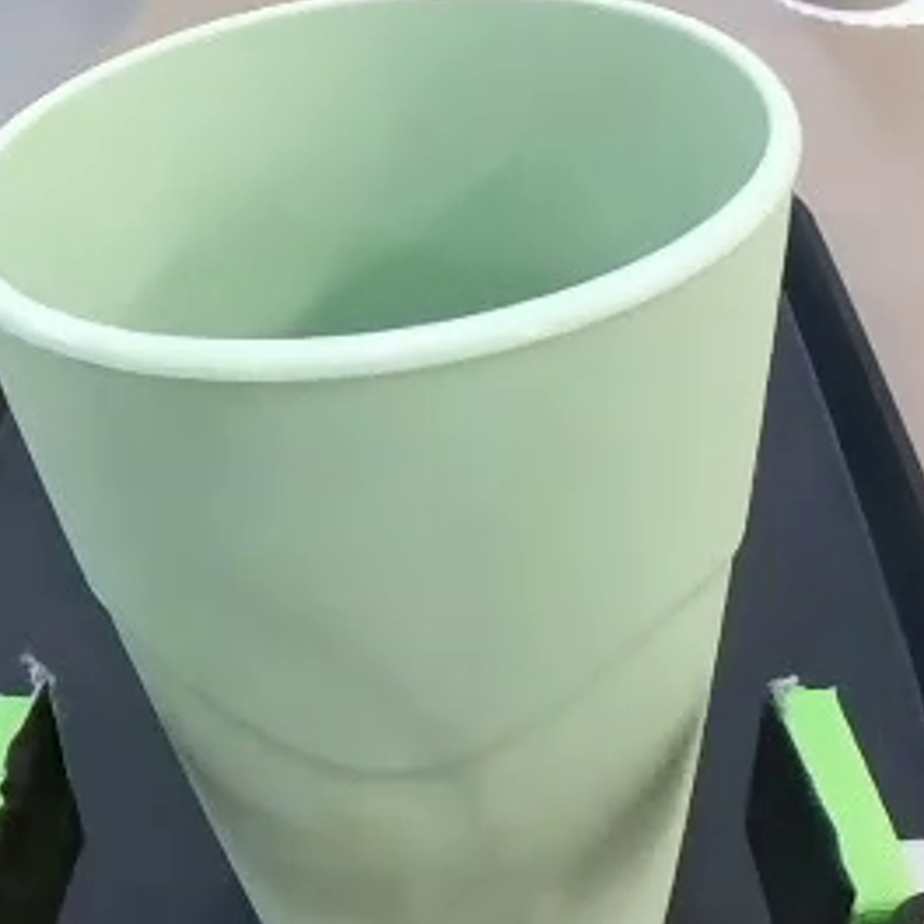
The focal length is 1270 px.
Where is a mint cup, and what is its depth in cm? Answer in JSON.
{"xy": [369, 292], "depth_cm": 17.6}
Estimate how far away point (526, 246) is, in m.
0.167
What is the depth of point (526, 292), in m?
0.171
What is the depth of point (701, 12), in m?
0.585
